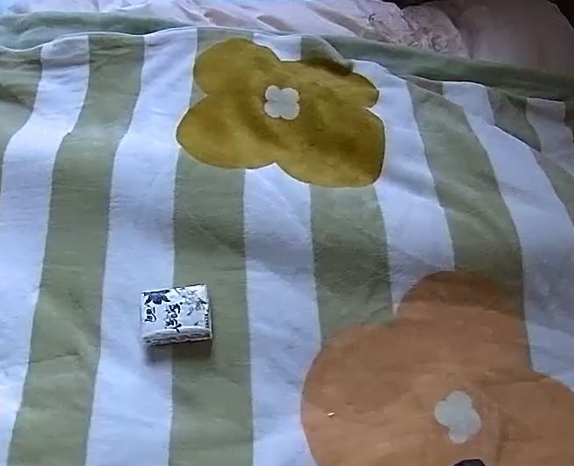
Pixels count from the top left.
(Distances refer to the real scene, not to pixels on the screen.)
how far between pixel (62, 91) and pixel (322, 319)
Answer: ~18.0 inches
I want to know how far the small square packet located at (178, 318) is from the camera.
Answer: ~18.0 inches
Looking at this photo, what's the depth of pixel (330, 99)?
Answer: ~24.6 inches
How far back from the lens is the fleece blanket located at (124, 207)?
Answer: ~20.8 inches
